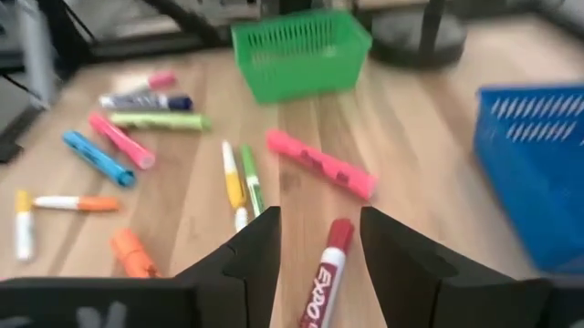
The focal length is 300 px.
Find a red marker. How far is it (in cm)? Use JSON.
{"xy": [335, 264], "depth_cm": 20.1}
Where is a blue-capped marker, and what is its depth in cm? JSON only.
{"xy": [112, 101], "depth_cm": 38.6}
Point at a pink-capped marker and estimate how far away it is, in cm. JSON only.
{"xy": [139, 154], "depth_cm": 29.9}
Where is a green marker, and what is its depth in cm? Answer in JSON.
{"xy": [177, 121], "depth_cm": 33.4}
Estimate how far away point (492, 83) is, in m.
0.347
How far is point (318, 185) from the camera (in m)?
0.267
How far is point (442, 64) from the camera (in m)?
0.373
